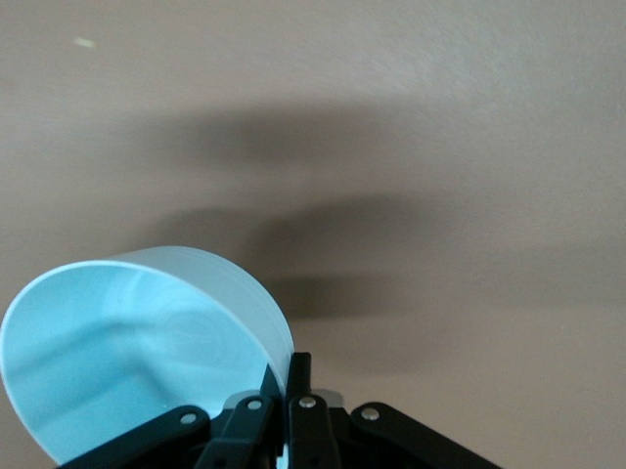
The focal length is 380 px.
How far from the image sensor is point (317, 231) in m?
0.221

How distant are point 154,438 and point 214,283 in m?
0.048

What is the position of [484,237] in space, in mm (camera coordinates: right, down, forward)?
(94, 1, 210)

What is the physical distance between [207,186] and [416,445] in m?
0.172

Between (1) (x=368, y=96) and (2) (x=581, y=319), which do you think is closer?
(1) (x=368, y=96)

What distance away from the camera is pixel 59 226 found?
0.239 meters

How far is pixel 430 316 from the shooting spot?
22.9 centimetres

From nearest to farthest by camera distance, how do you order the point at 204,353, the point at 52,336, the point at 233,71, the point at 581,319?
the point at 52,336, the point at 204,353, the point at 233,71, the point at 581,319

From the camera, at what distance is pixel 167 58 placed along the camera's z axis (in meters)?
0.198

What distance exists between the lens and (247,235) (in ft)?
0.744

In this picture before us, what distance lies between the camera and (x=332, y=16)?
183 mm

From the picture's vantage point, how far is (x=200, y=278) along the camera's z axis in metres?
0.126

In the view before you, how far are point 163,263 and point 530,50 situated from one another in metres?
0.188

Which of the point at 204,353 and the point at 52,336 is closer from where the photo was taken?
the point at 52,336

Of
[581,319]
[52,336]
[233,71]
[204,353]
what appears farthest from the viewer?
[581,319]

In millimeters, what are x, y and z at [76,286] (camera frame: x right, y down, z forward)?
(-89, 19, 140)

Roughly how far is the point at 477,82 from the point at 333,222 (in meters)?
0.103

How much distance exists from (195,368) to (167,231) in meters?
0.091

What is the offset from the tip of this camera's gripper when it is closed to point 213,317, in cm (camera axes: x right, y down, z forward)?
(-3.5, -2.3, 0.5)

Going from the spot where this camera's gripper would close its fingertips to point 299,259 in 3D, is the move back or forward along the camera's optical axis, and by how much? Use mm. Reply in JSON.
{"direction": "forward", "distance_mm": 64}

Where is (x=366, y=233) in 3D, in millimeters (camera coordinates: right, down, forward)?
(29, -2, 218)

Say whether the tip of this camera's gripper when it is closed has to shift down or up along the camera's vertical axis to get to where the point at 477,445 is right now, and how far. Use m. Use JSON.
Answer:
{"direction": "down", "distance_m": 0.083}

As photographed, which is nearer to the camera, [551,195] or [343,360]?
[551,195]

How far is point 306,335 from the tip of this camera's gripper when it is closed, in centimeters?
8.0

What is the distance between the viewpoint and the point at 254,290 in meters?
0.144

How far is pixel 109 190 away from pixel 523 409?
0.295 meters

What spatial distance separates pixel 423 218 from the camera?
0.211 m
